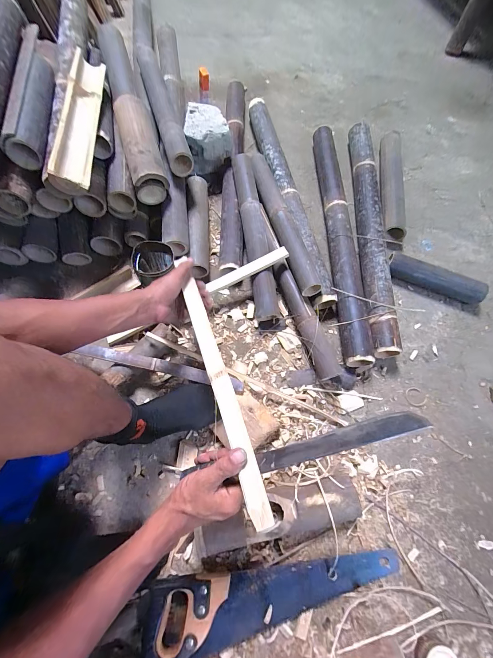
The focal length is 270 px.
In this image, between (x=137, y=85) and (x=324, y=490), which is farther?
(x=137, y=85)

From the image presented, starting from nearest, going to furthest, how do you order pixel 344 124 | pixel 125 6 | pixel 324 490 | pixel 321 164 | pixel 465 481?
pixel 324 490
pixel 465 481
pixel 321 164
pixel 344 124
pixel 125 6

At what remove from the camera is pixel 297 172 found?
36.48 inches

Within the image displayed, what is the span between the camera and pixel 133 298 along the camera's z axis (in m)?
0.439

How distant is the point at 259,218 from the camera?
72.8 cm

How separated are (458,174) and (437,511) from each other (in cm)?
100.1

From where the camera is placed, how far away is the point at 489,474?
1.887ft

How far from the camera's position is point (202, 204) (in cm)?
78.1

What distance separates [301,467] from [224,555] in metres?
0.215

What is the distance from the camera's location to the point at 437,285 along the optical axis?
2.306 ft

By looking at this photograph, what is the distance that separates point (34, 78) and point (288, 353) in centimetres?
84.0

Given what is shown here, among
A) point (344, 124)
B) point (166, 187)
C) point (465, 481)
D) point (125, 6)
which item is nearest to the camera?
point (465, 481)

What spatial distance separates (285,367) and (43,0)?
146.8 cm

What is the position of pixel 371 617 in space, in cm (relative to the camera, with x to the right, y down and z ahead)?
(22.4, 51.8, 48.8)

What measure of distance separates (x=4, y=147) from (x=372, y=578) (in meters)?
1.072

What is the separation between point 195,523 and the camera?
335 millimetres

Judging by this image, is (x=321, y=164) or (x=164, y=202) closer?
(x=164, y=202)

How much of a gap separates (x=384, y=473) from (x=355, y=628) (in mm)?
262

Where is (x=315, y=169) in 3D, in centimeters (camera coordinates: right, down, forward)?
(22.6, -52.4, 89.4)

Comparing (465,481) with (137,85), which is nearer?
(465,481)

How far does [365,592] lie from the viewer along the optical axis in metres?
0.496

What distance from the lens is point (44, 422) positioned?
24.1 centimetres

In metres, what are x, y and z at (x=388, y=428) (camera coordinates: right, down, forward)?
(0.156, 0.110, 0.299)
